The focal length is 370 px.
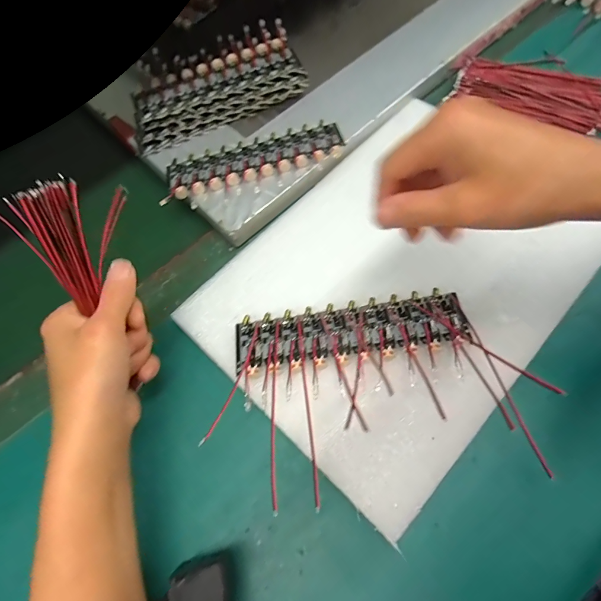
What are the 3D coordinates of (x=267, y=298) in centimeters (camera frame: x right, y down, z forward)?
(-2.6, -0.2, 28.6)

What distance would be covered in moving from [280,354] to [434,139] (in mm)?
166

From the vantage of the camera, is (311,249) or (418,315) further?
(311,249)

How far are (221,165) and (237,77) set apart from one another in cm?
9.6

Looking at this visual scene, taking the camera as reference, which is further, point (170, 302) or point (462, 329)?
point (170, 302)

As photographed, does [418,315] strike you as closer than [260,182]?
Yes

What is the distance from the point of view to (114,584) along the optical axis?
0.592 ft

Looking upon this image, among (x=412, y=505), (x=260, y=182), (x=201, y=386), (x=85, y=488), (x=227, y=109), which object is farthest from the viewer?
(x=227, y=109)

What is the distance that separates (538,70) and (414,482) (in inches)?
16.54

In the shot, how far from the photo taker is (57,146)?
0.683 metres

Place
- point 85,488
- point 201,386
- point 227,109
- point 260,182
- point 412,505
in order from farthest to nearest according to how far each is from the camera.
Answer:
point 227,109 > point 260,182 > point 201,386 > point 412,505 > point 85,488

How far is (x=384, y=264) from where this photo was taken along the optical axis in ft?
0.916

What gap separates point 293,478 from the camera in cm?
24.3

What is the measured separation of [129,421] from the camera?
0.707ft

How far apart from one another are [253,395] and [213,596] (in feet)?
0.355

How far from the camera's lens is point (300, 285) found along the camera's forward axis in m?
0.287

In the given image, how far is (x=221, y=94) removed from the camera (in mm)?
358

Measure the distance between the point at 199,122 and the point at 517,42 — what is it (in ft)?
1.213

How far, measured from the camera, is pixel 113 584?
7.08 inches

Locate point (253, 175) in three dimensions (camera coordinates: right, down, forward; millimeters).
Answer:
(-42, -112, 331)

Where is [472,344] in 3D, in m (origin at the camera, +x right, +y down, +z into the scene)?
(0.117, 0.030, 0.253)

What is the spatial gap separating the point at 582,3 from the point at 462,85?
0.207 meters

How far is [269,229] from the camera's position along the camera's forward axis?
1.065 feet
